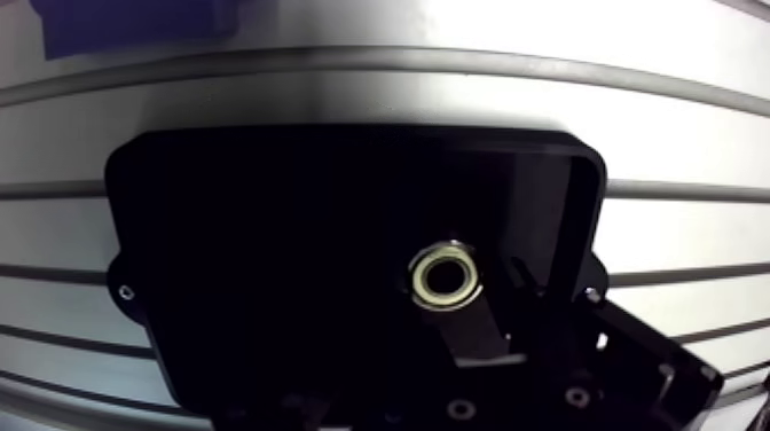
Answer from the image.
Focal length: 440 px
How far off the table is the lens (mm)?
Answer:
165
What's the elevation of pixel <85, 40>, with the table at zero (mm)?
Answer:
27
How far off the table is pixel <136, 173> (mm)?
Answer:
15
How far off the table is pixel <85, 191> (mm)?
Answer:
0
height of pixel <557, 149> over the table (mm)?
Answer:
19
